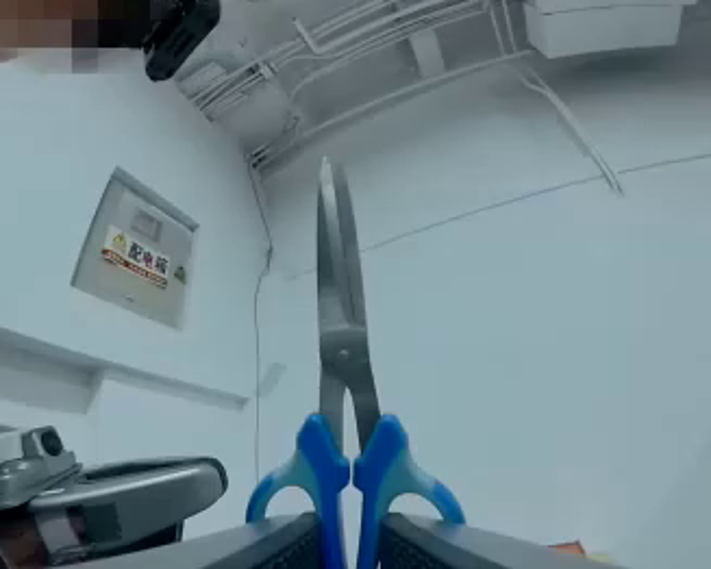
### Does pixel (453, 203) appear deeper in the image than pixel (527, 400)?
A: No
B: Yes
B

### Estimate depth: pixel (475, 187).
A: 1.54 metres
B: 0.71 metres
A

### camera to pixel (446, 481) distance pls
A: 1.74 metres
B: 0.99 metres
B

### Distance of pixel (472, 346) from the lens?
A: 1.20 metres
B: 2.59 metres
A

